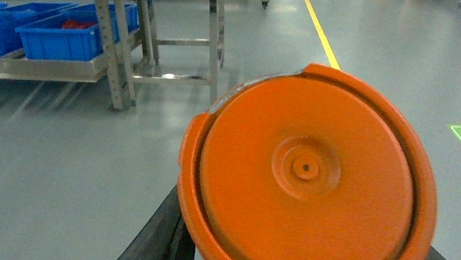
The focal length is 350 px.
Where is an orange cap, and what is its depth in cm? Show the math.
Location: (308, 188)
Opposite edges: (178, 185), (434, 185)
Size in the image = 434 − 178 = 256 px
Real size ≈ 4.9 cm
Depth = focal length × real size ÷ size in the image = 350 × 4.9 ÷ 256 = 6.7 cm
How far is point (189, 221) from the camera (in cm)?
6.6
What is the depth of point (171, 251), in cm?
6.7
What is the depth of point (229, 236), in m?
0.064
